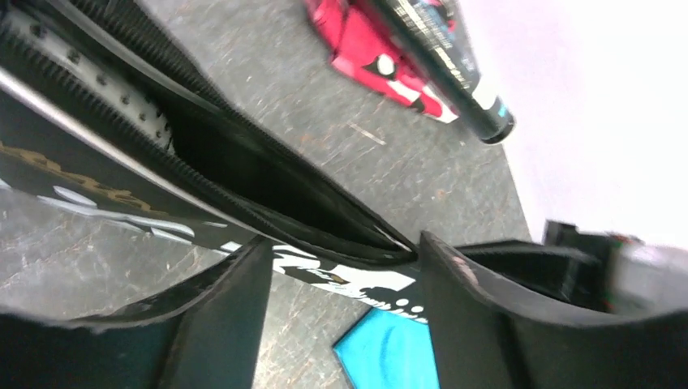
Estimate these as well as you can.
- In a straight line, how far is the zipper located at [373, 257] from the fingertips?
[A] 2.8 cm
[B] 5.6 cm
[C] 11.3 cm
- B
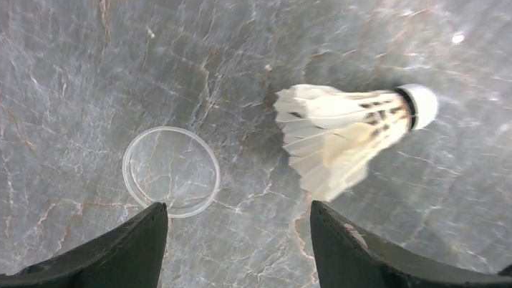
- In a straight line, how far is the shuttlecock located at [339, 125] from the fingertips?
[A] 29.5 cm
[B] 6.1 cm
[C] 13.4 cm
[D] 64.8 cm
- B
